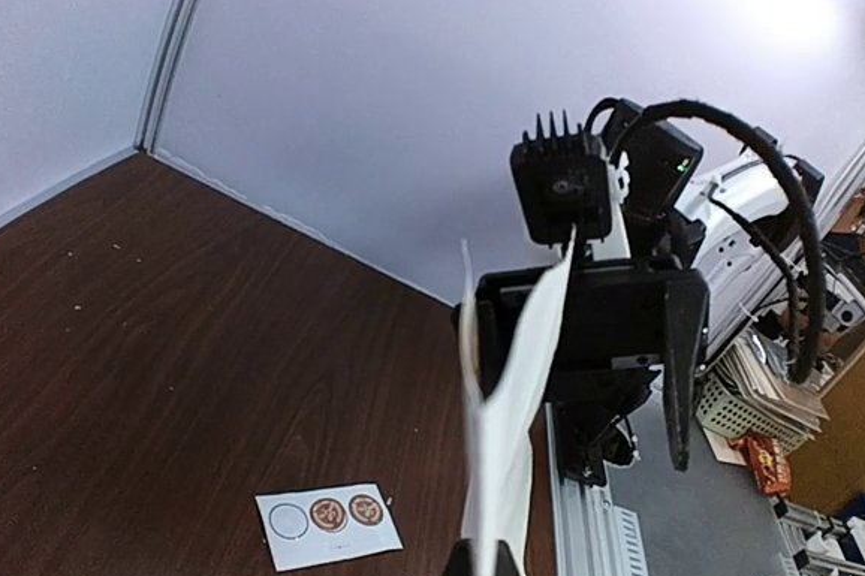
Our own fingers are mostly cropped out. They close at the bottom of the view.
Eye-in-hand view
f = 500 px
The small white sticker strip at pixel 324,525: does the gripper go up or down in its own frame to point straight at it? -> down
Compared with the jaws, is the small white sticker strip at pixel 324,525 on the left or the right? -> left
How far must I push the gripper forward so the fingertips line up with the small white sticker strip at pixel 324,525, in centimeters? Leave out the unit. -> 19.8
